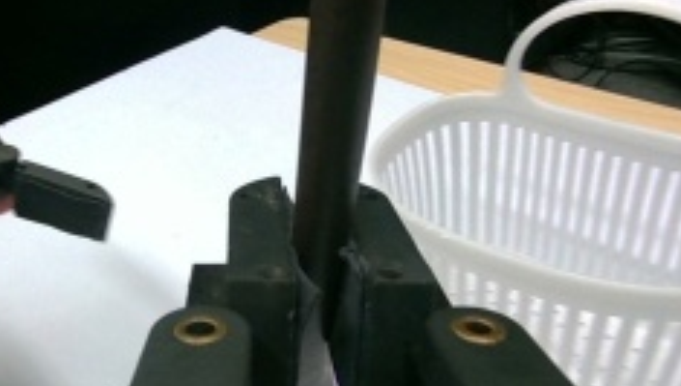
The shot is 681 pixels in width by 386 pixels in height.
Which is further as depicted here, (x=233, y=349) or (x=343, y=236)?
(x=343, y=236)

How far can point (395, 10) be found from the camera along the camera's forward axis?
65.08 inches

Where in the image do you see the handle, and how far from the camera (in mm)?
[346, 21], 78 mm

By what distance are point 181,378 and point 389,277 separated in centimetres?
3.1

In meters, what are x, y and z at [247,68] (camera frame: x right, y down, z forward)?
(-0.083, -0.110, 0.549)

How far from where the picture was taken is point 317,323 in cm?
9.4

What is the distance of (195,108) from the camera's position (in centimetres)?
49.7

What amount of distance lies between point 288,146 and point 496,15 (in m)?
1.26

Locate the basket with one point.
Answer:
(621, 268)

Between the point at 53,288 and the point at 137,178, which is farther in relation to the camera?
the point at 137,178

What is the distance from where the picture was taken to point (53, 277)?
1.121 feet

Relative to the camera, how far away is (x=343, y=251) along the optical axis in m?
0.09

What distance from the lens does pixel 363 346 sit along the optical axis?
0.273 feet

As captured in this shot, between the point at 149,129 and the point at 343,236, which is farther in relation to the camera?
the point at 149,129

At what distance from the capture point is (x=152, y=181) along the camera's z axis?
1.361ft

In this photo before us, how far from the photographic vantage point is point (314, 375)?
97mm

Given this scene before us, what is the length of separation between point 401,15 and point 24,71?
3.080 feet

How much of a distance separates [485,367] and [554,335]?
0.468 ft

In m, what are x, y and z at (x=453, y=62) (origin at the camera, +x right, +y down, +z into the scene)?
(0.094, -0.112, 0.560)
